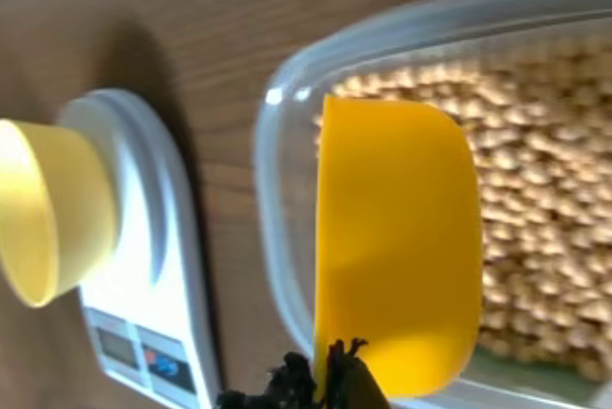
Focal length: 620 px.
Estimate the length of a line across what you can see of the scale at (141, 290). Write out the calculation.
Actual span ≈ 22.0 cm
Opposite edges: (113, 90), (158, 402)
Span in the image = √((158 - 113)² + (402 - 90)²) = 315 px
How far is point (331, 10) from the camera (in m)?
0.28
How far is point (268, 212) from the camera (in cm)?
22.4
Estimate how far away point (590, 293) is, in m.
0.17
